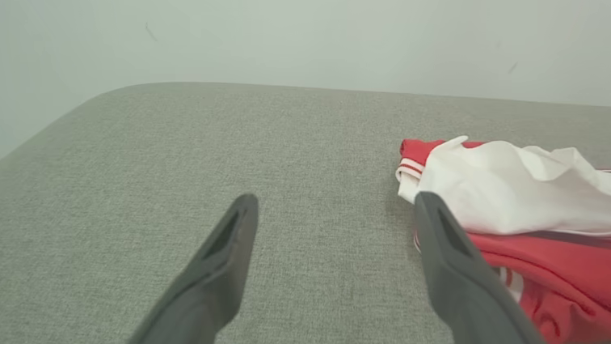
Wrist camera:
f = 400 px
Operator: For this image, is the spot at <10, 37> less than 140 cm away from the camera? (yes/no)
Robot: Yes.
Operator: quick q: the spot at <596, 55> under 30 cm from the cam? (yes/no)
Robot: No.
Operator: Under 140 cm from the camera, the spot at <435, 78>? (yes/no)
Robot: Yes.
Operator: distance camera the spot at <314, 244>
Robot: 24.0 cm.
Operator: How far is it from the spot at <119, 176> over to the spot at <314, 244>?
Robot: 17.1 cm.
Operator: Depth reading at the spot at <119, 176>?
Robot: 31.1 cm.
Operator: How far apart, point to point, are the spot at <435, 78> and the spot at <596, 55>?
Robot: 25.4 cm.
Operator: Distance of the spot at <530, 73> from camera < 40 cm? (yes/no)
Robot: No.
